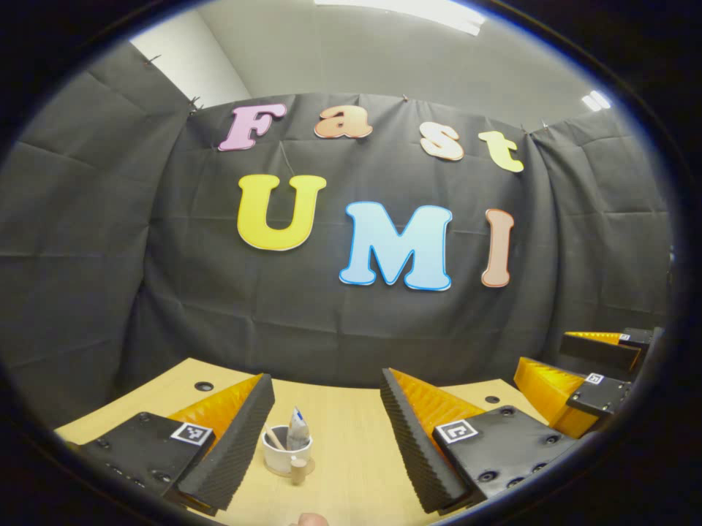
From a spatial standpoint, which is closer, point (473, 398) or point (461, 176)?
point (473, 398)

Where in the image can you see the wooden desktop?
[349, 446]

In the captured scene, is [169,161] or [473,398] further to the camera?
[169,161]

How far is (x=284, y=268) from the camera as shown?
32.62 inches

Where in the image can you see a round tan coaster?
(276, 470)

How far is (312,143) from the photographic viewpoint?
880 mm

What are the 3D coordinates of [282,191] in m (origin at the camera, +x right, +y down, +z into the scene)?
(-0.264, -0.323, 0.859)

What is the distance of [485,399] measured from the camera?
0.60m

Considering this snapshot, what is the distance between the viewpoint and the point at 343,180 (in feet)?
2.85

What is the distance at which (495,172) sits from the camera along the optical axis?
2.823ft

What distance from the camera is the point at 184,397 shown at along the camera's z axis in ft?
1.41

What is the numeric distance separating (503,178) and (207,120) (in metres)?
1.57

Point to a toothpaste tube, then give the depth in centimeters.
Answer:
(297, 427), 26.6 centimeters

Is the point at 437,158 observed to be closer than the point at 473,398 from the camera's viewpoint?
No

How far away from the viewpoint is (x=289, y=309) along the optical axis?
0.81m

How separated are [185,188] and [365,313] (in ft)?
3.39

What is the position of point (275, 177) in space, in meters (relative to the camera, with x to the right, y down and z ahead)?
(-0.298, -0.396, 0.857)

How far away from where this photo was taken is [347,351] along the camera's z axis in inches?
31.53

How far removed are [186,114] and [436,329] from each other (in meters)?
1.87

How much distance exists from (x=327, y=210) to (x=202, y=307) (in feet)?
2.23
